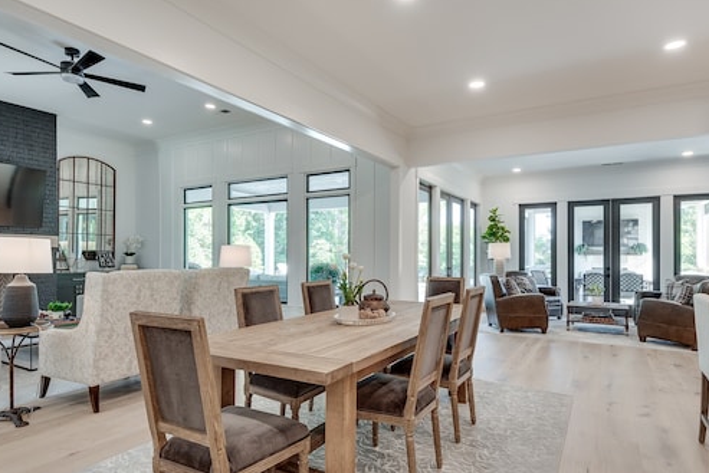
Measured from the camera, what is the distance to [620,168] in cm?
826

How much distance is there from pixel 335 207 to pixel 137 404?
3.79 m

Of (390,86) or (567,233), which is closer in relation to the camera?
(390,86)

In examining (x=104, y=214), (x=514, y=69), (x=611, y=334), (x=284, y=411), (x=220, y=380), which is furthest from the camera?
(x=104, y=214)

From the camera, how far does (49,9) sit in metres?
2.34

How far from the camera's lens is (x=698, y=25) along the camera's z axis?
129 inches

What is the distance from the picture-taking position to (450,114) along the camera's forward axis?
18.1 ft

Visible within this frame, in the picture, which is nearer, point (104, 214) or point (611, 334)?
point (611, 334)

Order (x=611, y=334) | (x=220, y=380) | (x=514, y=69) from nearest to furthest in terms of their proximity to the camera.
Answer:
(x=220, y=380)
(x=514, y=69)
(x=611, y=334)

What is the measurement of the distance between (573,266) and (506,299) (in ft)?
10.8

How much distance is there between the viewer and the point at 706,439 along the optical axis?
2625mm

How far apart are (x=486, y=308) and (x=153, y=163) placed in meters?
6.37

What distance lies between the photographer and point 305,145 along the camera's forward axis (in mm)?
6609

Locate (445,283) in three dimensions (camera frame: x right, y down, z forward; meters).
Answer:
(0.84, 0.44, 3.99)

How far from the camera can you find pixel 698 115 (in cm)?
446

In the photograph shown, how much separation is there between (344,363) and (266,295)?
1438 mm

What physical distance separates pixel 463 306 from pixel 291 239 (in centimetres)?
455

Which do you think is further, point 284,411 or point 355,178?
point 355,178

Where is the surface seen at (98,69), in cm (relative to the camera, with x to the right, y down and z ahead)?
(-272, -177, 485)

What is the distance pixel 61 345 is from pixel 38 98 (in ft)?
13.5

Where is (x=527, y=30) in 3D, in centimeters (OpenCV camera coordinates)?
(136, -162, 346)

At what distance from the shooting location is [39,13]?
2.34 m

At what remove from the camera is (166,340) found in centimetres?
154
